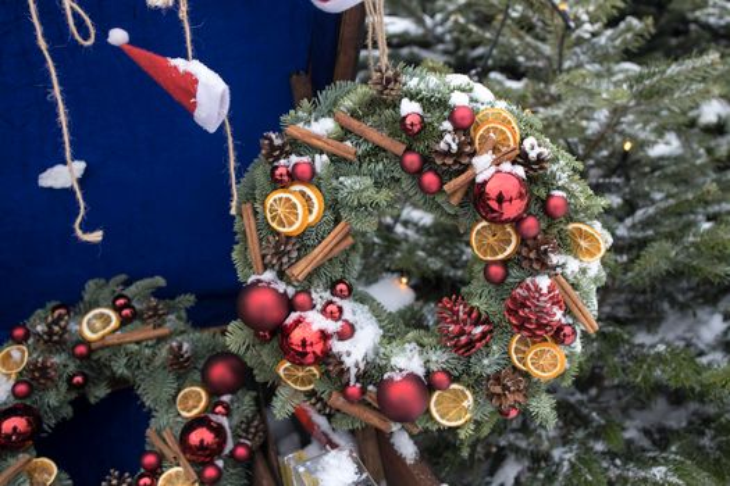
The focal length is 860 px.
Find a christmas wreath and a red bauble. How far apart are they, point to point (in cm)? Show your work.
Christmas wreath: at (441, 179), depth ≈ 89.7 cm
Red bauble: at (502, 197), depth ≈ 84.8 cm
Difference in the image plane ≈ 6.0 cm
Depth difference = 89.7 - 84.8 = 4.9 cm
Straight-line distance = sqrt(difference in the image plane^2 + depth difference^2) = sqrt(6.0^2 + 4.9^2) = 7.7 cm
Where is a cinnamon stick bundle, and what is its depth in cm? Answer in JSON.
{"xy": [321, 142], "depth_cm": 90.5}
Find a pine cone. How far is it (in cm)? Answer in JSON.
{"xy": [536, 307], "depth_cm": 86.6}
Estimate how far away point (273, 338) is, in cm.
93.5
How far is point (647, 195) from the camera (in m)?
1.24
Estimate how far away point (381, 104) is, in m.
0.91
